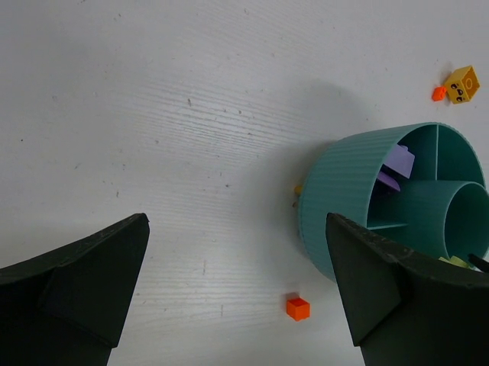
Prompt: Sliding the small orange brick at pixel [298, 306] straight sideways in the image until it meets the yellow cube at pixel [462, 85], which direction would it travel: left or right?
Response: Right

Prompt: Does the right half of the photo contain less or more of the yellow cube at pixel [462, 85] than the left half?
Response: More

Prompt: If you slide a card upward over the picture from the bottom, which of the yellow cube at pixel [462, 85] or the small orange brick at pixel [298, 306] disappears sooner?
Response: The small orange brick

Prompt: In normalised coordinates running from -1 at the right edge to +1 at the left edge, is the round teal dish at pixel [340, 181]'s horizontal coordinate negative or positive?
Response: Negative

